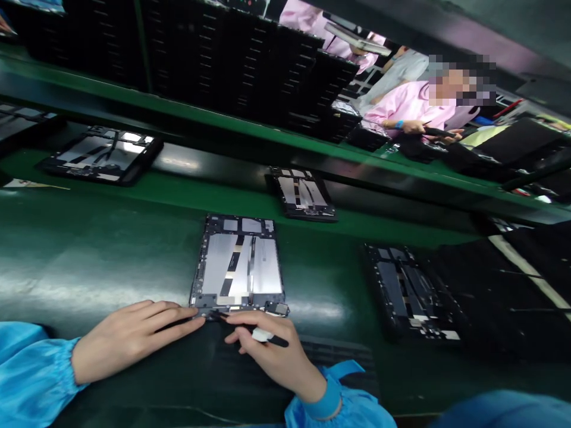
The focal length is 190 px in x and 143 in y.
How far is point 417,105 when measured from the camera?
1211mm

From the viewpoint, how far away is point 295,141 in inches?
34.21

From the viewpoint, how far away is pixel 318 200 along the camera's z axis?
56.1 cm

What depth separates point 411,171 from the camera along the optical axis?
1.193 m

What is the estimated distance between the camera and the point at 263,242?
38.3 centimetres

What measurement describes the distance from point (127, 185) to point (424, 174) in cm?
142.3

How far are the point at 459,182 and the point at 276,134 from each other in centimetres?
117.2

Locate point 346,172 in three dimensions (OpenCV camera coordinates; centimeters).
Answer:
(32.7, -30.4, 112.7)

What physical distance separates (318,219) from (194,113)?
0.720 meters

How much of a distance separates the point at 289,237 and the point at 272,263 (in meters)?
0.110

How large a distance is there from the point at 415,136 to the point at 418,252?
106.2 centimetres

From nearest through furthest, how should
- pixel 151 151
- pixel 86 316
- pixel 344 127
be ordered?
pixel 86 316, pixel 151 151, pixel 344 127

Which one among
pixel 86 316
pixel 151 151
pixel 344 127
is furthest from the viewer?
pixel 344 127

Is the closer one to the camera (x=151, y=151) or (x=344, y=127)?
(x=151, y=151)

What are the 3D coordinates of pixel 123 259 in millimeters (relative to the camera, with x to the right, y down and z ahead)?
(-269, 100, 275)

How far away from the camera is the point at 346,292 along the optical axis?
15.81 inches

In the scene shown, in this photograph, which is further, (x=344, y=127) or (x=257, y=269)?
(x=344, y=127)

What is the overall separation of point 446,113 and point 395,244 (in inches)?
50.82

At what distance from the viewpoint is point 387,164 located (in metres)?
1.145

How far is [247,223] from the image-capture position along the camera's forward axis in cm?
39.9

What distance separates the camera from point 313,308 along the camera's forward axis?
0.360 m

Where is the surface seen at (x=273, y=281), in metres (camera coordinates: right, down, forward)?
(-0.023, 0.160, 0.337)

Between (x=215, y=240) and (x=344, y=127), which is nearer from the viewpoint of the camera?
(x=215, y=240)
